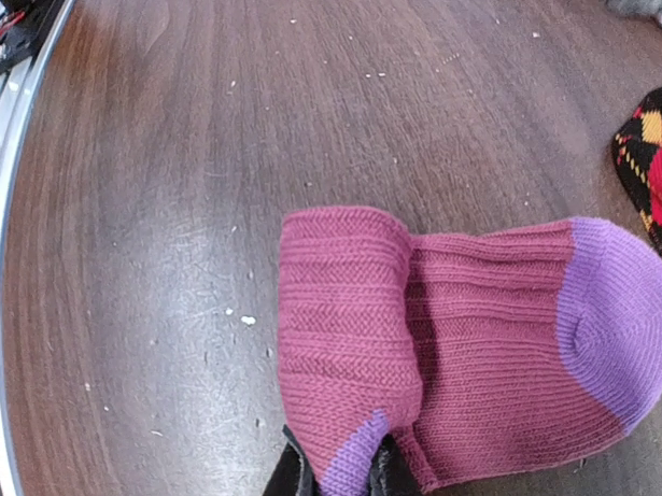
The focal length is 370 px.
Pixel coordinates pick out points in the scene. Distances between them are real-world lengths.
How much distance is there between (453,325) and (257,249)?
0.067 meters

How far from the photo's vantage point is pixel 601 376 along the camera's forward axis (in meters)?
0.088

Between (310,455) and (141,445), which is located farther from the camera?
(141,445)

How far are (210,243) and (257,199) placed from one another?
0.074 ft

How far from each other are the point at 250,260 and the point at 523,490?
0.393ft

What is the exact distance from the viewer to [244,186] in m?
0.128

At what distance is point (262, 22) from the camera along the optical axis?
159mm

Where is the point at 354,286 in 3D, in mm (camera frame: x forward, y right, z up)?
(82, 5, -9)

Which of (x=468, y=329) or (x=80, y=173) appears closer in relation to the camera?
(x=468, y=329)

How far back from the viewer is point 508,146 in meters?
0.127

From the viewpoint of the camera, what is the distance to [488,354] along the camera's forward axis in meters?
0.097

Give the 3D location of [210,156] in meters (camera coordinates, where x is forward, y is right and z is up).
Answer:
(0.134, -0.047, 0.035)

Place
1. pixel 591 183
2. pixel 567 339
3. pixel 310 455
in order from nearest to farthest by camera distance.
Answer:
pixel 310 455
pixel 567 339
pixel 591 183

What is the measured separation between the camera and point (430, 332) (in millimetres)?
100

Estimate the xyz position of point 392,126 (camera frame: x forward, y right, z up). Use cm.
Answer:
(13.2, 2.3, 4.6)

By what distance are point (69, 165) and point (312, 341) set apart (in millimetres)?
149

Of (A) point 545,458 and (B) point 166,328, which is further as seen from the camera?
(B) point 166,328

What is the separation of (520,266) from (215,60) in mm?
156

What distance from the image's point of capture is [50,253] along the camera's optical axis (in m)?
0.127

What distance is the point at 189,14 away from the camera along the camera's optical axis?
168 mm

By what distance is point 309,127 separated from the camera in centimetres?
13.4

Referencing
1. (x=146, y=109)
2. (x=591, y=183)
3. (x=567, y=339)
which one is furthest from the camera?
(x=146, y=109)

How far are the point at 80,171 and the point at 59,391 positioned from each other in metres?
0.096
